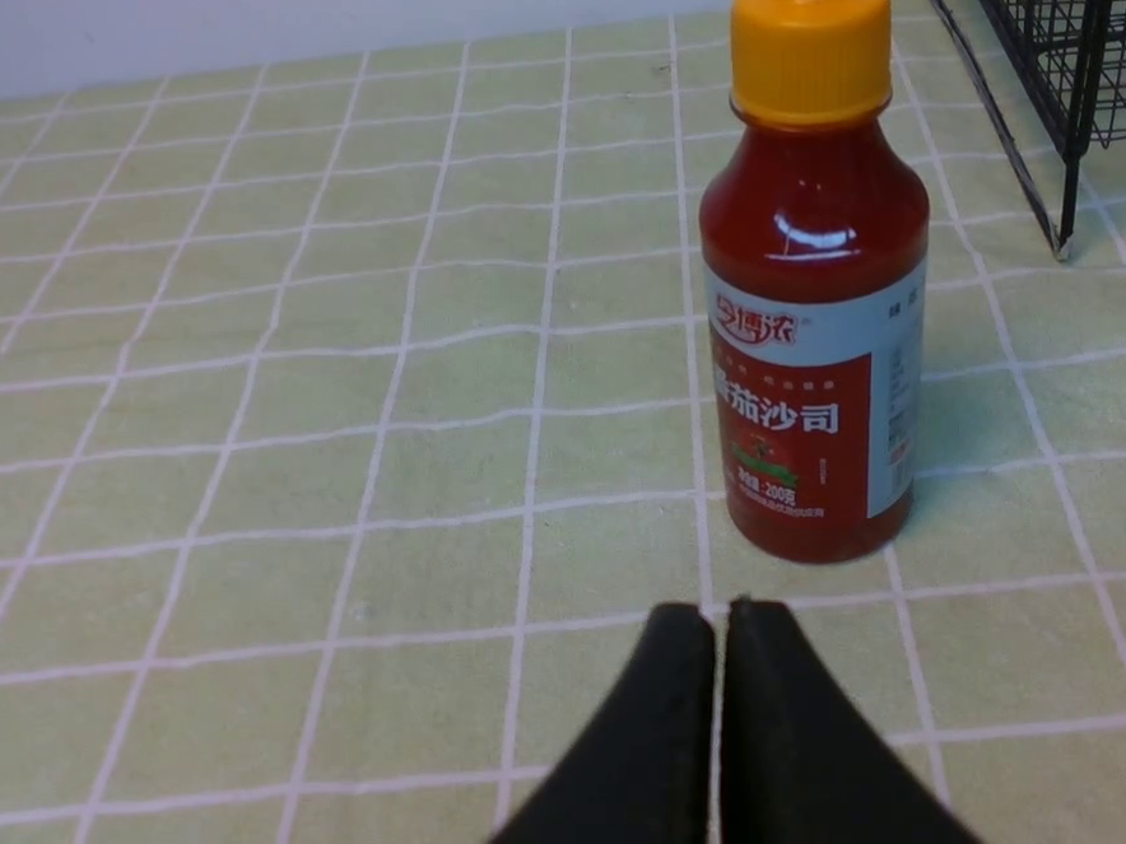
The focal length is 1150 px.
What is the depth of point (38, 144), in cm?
51.4
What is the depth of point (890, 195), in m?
0.24
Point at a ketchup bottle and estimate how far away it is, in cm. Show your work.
Location: (815, 211)
Edge pixels: (703, 245), (926, 245)
Size in pixels = 926 - 703 = 223 px
Actual size ≈ 4.7 cm
Depth = focal length * actual size / size in pixels = 1150 * 4.7 / 223 = 24.2 cm
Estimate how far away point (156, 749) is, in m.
0.27
